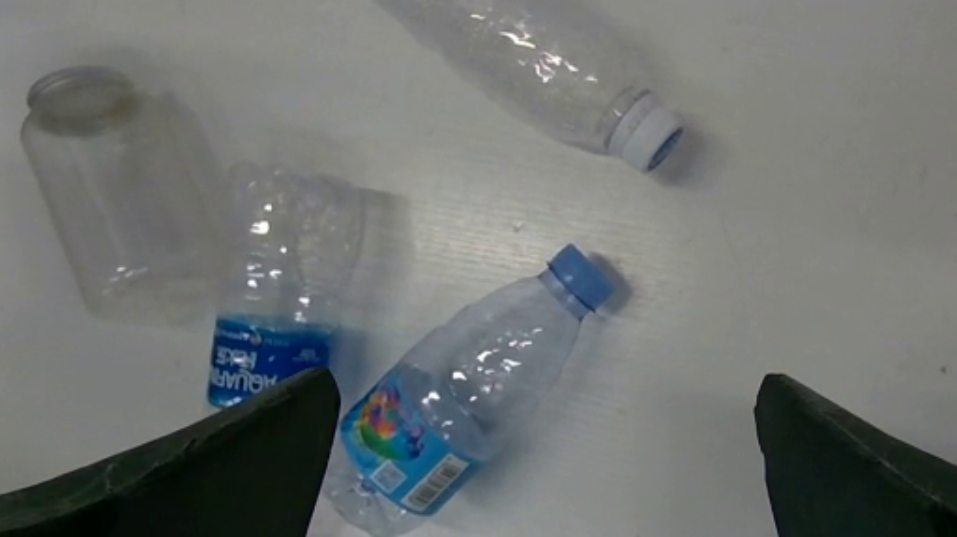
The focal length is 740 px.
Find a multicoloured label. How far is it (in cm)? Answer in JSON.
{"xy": [397, 451], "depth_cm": 32.0}
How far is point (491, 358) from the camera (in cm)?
33.0
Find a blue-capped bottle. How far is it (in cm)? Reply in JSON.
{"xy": [431, 421], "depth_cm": 32.0}
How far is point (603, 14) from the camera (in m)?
0.37
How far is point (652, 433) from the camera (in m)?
0.36
